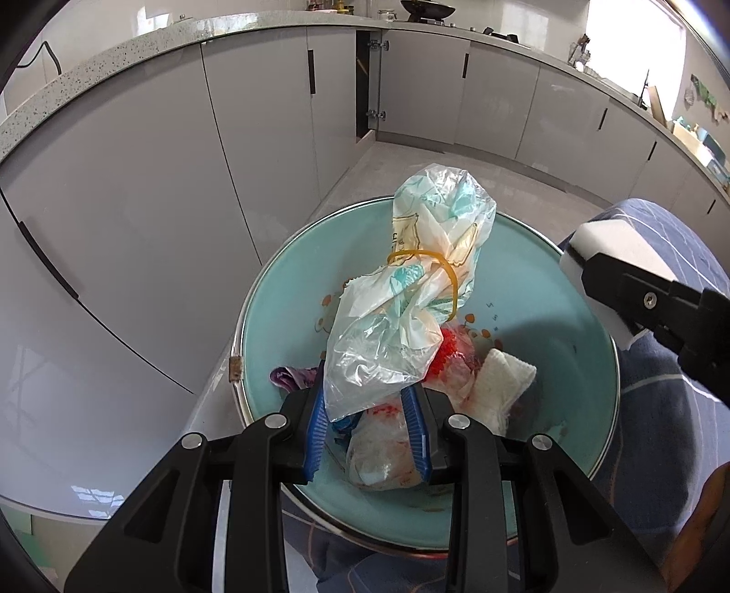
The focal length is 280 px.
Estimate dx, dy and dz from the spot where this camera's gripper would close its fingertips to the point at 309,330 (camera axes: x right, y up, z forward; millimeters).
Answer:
(-45, 10, 91)

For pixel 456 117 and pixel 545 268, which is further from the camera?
pixel 456 117

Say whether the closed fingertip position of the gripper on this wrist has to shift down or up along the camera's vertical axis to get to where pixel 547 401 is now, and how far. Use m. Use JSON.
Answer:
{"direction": "down", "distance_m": 0.040}

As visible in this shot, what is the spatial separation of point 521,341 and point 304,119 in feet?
2.675

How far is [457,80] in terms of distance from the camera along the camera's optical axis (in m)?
1.079

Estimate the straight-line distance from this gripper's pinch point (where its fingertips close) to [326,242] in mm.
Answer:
102

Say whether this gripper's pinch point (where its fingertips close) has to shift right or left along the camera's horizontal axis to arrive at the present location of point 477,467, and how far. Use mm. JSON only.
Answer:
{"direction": "right", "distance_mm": 28}

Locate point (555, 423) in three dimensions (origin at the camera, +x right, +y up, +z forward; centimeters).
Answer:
(12.9, -8.3, 14.6)

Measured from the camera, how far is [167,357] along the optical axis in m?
0.471

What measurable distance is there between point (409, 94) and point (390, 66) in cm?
19.7

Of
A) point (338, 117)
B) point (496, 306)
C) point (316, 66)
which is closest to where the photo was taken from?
point (496, 306)

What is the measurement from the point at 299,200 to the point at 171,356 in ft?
2.033

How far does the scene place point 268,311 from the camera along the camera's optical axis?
0.157m

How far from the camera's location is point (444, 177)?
160 millimetres

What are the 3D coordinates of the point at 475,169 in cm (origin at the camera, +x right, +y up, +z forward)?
(62.0, 74.1, 138.9)

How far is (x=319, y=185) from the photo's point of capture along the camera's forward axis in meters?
0.975

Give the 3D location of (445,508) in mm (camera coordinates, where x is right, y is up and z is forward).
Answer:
(49, -129, 134)

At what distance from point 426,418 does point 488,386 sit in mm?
131

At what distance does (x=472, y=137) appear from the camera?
133.3 centimetres

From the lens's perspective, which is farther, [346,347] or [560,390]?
[560,390]

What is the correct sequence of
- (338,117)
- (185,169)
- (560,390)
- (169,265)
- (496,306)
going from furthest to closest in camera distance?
1. (338,117)
2. (169,265)
3. (185,169)
4. (496,306)
5. (560,390)

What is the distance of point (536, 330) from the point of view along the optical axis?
0.199 metres

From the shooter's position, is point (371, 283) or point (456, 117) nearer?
point (371, 283)

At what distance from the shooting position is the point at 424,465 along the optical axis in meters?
0.068

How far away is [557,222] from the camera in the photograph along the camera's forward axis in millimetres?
1179

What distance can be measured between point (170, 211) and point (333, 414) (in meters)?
0.484

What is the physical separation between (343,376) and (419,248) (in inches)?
2.84
